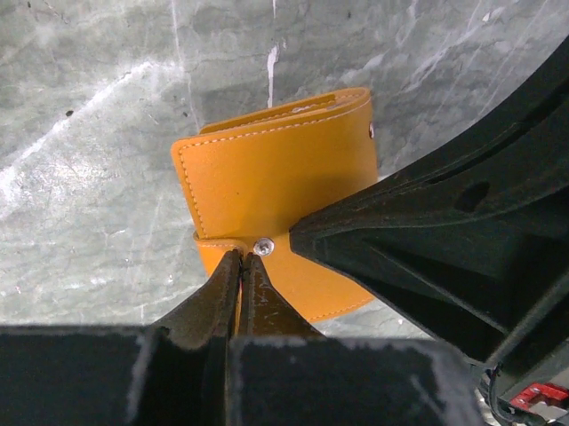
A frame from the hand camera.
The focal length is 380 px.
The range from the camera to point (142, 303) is 20 cm.
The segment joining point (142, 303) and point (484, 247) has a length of 17 cm.
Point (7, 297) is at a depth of 19 cm.
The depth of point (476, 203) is 9 cm.
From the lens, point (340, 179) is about 15 cm away.
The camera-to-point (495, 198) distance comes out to 8 cm.
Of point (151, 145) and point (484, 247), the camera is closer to point (484, 247).
